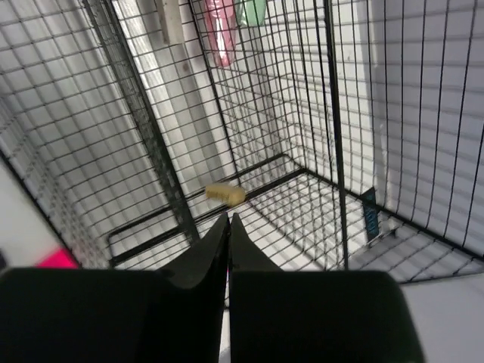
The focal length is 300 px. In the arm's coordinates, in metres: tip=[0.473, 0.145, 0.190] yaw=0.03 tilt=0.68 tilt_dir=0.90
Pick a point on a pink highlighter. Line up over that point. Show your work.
Pink highlighter: pixel (221, 22)
Where the gripper would land: (154, 143)
Error right in the picture ≈ 0.052 m
Error up in the picture ≈ 0.104 m
Picture right, in the arm's axes = (cos(yaw), sin(yaw)) = (cos(0.03), sin(0.03)) = (1.000, 0.030)
Picture up, in the arm's axes = (-sin(yaw), cos(yaw)) = (-0.030, 1.000)
Move = error right * picture right + error up * picture up = 0.052 * (1.000, 0.030) + 0.104 * (-0.030, 1.000) = (0.049, 0.106) m
Target = tip + move = (0.473, 0.145) + (0.049, 0.106) = (0.522, 0.251) m
Distance to move = sqrt(0.049^2 + 0.106^2) = 0.117 m
Lined up before moving (within 0.02 m)? 0.117 >= 0.02, so no
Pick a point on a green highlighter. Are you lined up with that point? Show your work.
Green highlighter: pixel (251, 19)
Where the gripper would land: (154, 143)
Error right in the picture ≈ 0.081 m
Error up in the picture ≈ 0.110 m
Picture right, in the arm's axes = (cos(yaw), sin(yaw)) = (cos(0.03), sin(0.03)) = (1.000, 0.030)
Picture up, in the arm's axes = (-sin(yaw), cos(yaw)) = (-0.030, 1.000)
Move = error right * picture right + error up * picture up = 0.081 * (1.000, 0.030) + 0.110 * (-0.030, 1.000) = (0.078, 0.112) m
Target = tip + move = (0.473, 0.145) + (0.078, 0.112) = (0.551, 0.257) m
Distance to move = sqrt(0.078^2 + 0.112^2) = 0.136 m
Lined up (within 0.02 m)? 0.136 >= 0.02, so no
